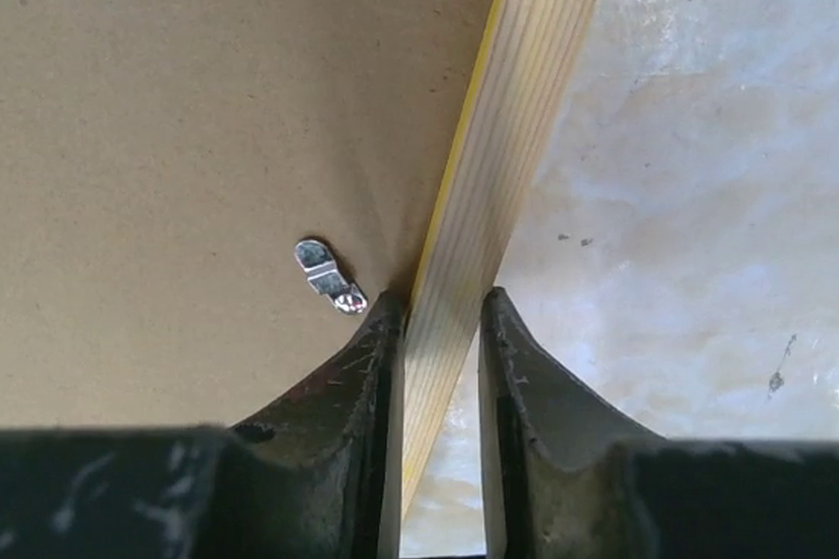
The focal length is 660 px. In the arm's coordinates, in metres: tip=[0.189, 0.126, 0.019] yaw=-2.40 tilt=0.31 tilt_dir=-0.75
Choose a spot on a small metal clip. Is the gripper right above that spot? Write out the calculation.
Small metal clip: at (312, 253)
Spot straight below the gripper: (446, 289)
Error right in the image ~ -0.032 m
Error up in the image ~ 0.005 m
Image right, in the arm's axes = (cos(yaw), sin(yaw)) = (cos(-2.40), sin(-2.40)) = (-0.737, -0.675)
Image up, in the arm's axes = (-sin(yaw), cos(yaw)) = (0.675, -0.737)
Move = error right * image right + error up * image up = -0.032 * (-0.737, -0.675) + 0.005 * (0.675, -0.737) = (0.027, 0.018) m
New position = tip + move = (0.189, 0.126) + (0.027, 0.018) = (0.216, 0.144) m
Length of the move = sqrt(0.027**2 + 0.018**2) = 0.032 m
Lined up (within 0.02 m)? 0.032 >= 0.02, so no
